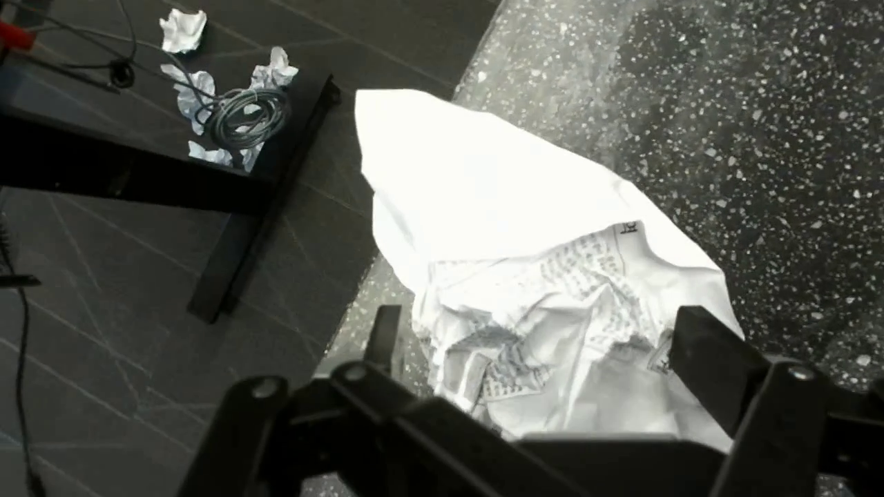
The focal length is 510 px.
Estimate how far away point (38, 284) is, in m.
1.203
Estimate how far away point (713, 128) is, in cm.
21.8
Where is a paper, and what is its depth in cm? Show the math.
Pixel: (182, 26)
Opposite edges: (162, 30), (201, 33)
Apparent size = sqrt((201 - 162)^2 + (33 - 30)^2) = 39 px
Physical size ≈ 9.3 cm
Distance = focal length * physical size / apparent size = 510 * 9.3 / 39 = 121.6 cm
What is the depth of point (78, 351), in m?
1.264
